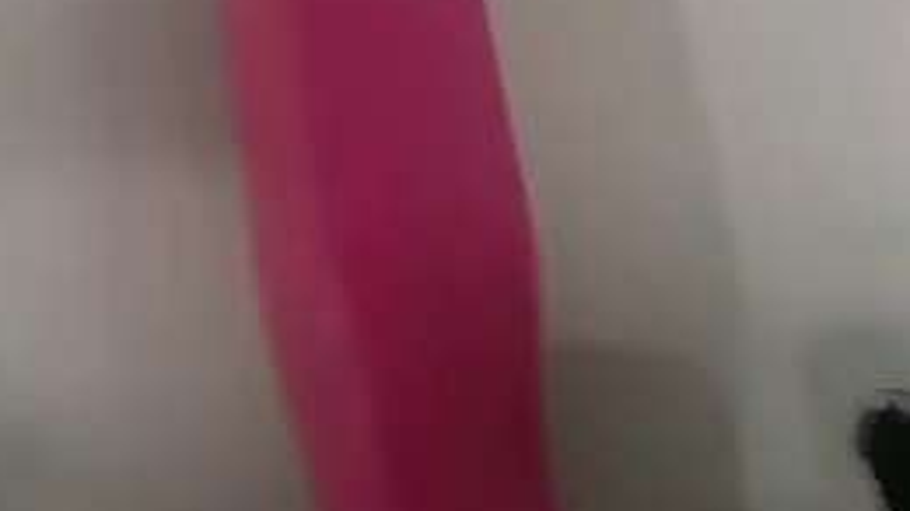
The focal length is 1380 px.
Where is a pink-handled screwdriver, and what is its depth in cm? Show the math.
Pixel: (393, 278)
Endpoints: (302, 444), (540, 403)
Apparent span = sqrt((540 - 302)^2 + (444 - 403)^2) = 242 px
True span ≈ 1.6 cm
Depth = focal length * true span / apparent span = 1380 * 1.6 / 242 = 9.1 cm
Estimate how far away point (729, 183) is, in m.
0.118
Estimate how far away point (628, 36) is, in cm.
12.2
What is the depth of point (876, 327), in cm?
11.4
